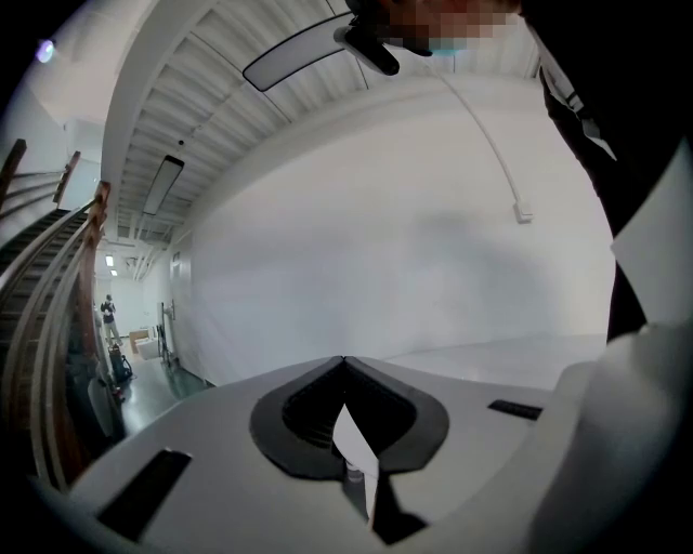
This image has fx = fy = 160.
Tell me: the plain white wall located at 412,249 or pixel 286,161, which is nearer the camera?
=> the plain white wall located at 412,249
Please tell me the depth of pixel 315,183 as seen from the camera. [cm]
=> 95.0 cm
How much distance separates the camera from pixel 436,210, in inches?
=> 27.0 in
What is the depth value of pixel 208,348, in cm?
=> 144.9 cm
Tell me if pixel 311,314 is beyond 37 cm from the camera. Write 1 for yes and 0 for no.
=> 1
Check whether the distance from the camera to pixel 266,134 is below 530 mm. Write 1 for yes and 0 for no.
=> 0
